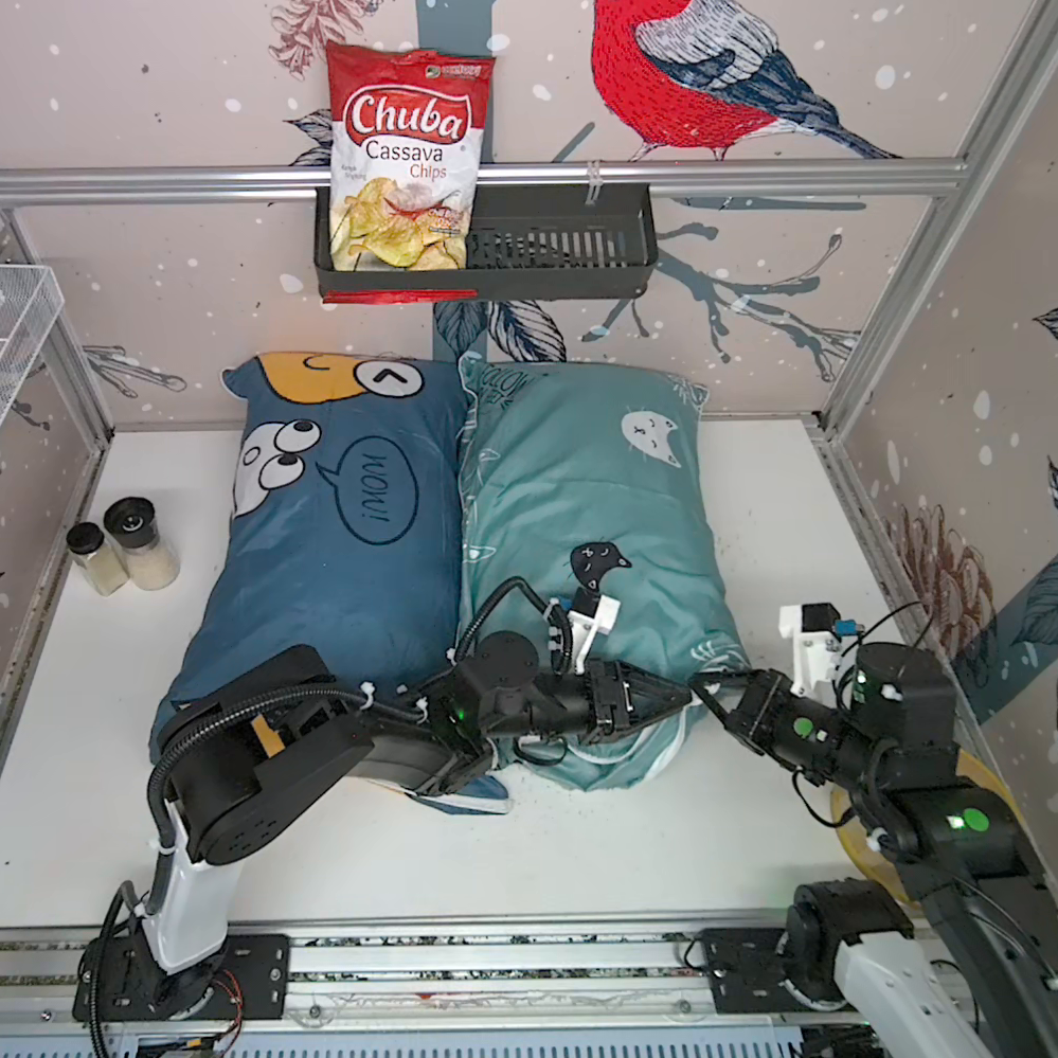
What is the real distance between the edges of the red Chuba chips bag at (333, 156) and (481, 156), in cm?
16.7
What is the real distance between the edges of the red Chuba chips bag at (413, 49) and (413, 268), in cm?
23.0
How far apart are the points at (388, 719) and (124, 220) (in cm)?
78.1
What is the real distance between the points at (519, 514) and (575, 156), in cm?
45.5
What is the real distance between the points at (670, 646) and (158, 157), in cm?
83.6
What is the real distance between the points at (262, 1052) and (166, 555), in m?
0.573
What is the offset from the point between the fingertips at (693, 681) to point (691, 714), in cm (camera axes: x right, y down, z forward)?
-0.1, 3.4, 0.4
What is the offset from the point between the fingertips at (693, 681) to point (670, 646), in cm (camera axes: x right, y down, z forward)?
0.6, -1.6, 9.0
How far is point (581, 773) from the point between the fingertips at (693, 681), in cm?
17.1
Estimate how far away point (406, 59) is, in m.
0.842
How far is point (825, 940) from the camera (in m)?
0.656
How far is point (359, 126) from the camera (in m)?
0.845
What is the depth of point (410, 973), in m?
0.756
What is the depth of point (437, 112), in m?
0.842
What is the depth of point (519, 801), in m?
0.858
